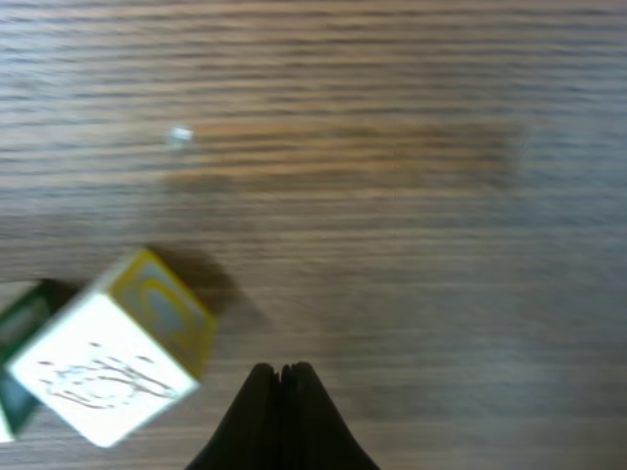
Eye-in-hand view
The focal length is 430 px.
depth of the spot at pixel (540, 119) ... 4 in.
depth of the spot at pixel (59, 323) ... 3 in.
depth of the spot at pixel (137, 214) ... 4 in.
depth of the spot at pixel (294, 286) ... 5 in.
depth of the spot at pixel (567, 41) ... 4 in.
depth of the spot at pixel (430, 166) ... 4 in.
